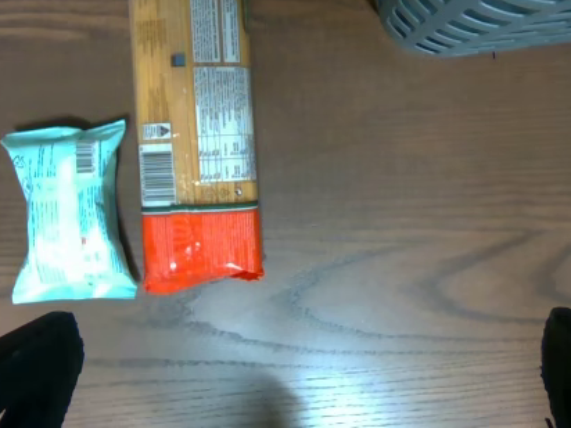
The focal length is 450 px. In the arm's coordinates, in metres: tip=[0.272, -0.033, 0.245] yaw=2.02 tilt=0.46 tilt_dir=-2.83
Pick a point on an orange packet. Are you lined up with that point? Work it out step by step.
Orange packet: at (193, 110)
Going straight down, the gripper lands at: (267, 222)
Offset right in the image ≈ -0.053 m
Offset up in the image ≈ 0.080 m
Image right, in the arm's axes = (cos(yaw), sin(yaw)) = (cos(2.02), sin(2.02)) = (-0.434, 0.901)
Image up, in the arm's axes = (-sin(yaw), cos(yaw)) = (-0.901, -0.434)
Move = offset right × image right + offset up × image up = -0.053 × (-0.434, 0.901) + 0.080 × (-0.901, -0.434) = (-0.049, -0.082) m
Goal = tip + move = (0.272, -0.033) + (-0.049, -0.082) = (0.223, -0.115) m
Distance to move = √((-0.049)² + (-0.082)²) = 0.096 m
Lined up (within 0.02 m)? 0.096 ≥ 0.02, so no
